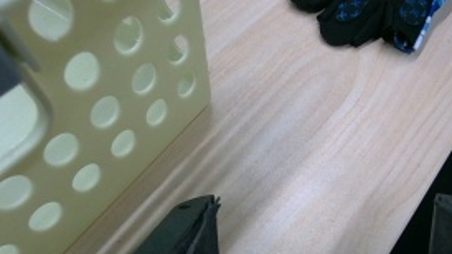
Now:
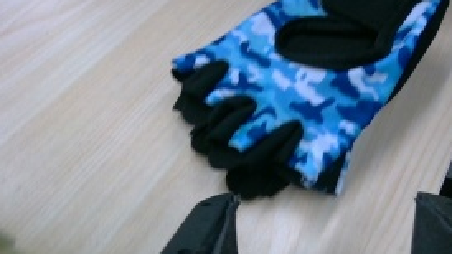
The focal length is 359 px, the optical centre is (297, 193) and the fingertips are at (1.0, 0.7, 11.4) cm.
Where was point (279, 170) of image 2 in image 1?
[369, 23]
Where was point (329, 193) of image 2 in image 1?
[407, 48]
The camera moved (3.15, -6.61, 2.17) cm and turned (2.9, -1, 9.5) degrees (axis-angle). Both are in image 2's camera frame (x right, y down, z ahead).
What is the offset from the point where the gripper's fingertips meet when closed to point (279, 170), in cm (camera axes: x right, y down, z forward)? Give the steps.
Same point in image 1: (369, 23)
Lens distortion: small
Corrected for the turn = (369, 23) rotated by (-2.9, 1, -9.5) degrees = (347, 34)
Shift in y = 34 − 170 = -136 px
Pixels from centre = 34 − 193 = -159 px
Depth = (focal length × move down − pixels from centre × move ahead) ÷ shift = (359 × (-6.61) − (-159) × 2.17) ÷ (-136) = (-2372.99 − (-345.03)) ÷ (-136) = -2027.96 ÷ (-136) = 14.9 cm
Right of the camera = (x − centre x) × depth ÷ focal length = (279 − 297) × 14.9 ÷ 359 = -0.7 cm
Down from the camera = (y − centre y) × depth ÷ focal length = (170 − 193) × 14.9 ÷ 359 = -1.0 cm
From the fingertips = (right, down, depth) − fingertips = (-0.7, -1.0, 14.9) − (1.0, 0.7, 11.4) = (-1.7, -1.7, 3.5) cm
Between the fingers? no
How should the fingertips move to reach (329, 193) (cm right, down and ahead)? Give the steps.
Same point in image 1: (407, 48)
Lens distortion: small
Corrected for the turn = (407, 48) rotated by (-2.9, 1, -9.5) degrees = (388, 52)
Shift in y = 52 − 193 = -141 px
Pixels from centre = 52 − 193 = -141 px
Depth = (focal length × move down − pixels from centre × move ahead) ÷ shift = (359 × (-6.61) − (-141) × 2.17) ÷ (-141) = (-2372.99 − (-305.97)) ÷ (-141) = -2067.02 ÷ (-141) = 14.7 cm
Right of the camera = (x − centre x) × depth ÷ focal length = (329 − 297) × 14.7 ÷ 359 = 1.3 cm
Down from the camera = (y − centre y) × depth ÷ focal length = (193 − 193) × 14.7 ÷ 359 = 0.0 cm
From the fingertips = (right, down, depth) − fingertips = (1.3, 0.0, 14.7) − (1.0, 0.7, 11.4) = (0.3, -0.7, 3.3) cm
Between the fingers? no
